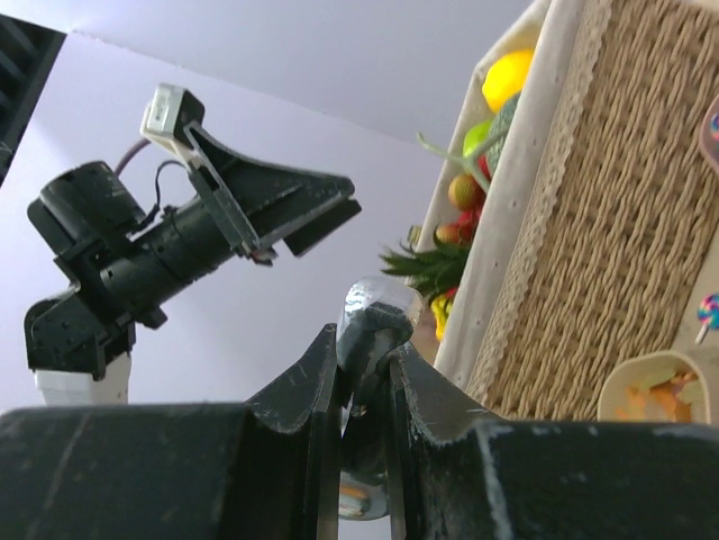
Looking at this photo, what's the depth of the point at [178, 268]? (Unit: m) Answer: 0.351
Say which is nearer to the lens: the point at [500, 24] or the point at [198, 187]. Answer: point at [198, 187]
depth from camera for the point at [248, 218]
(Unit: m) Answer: 0.311
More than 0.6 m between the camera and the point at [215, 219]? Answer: no
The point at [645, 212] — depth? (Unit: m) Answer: 0.341
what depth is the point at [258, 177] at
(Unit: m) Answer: 0.316
